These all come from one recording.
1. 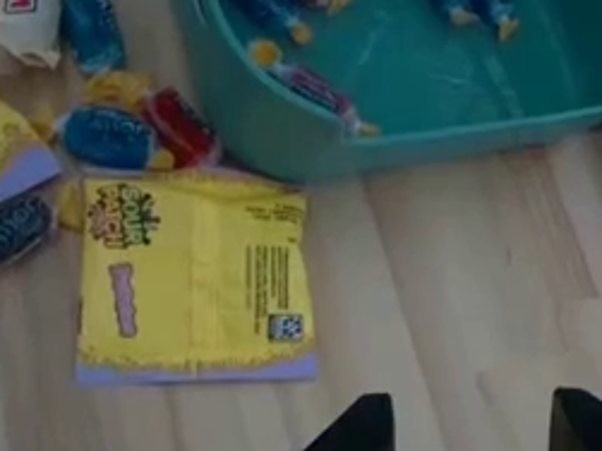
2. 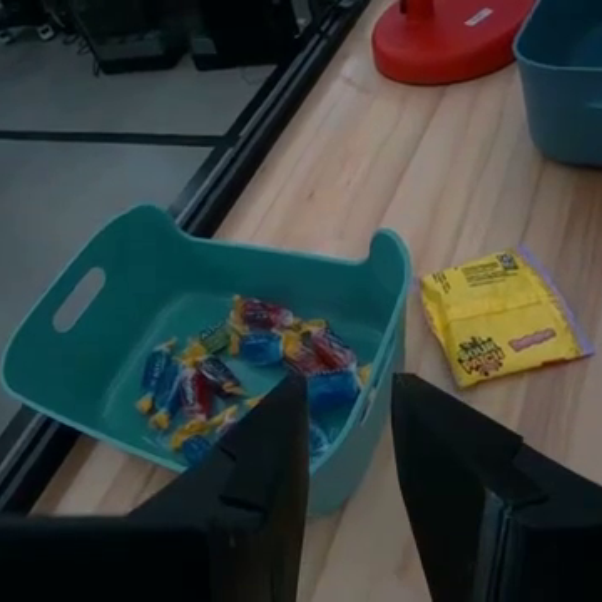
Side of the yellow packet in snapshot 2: right.
